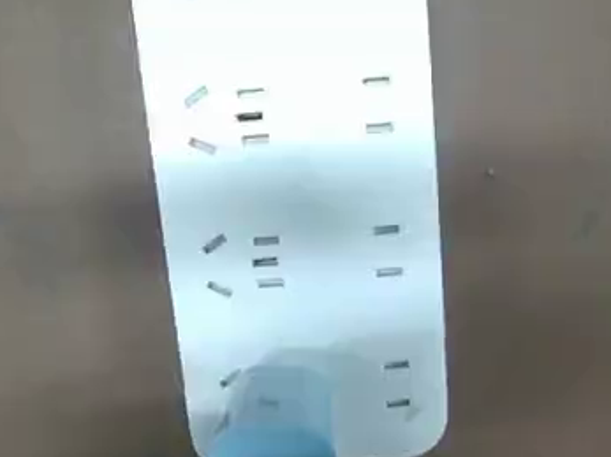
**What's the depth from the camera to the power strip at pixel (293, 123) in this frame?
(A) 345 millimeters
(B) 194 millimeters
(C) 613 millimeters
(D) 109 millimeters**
(B)

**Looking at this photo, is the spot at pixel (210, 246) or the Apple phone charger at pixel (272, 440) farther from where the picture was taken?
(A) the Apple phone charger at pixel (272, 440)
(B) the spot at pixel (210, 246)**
(B)

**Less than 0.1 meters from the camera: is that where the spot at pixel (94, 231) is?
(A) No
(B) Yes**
(A)

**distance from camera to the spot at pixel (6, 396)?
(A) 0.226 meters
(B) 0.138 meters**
(A)

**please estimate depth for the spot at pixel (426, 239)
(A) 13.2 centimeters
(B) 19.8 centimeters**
(B)

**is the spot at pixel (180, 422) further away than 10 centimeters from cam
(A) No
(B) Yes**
(B)

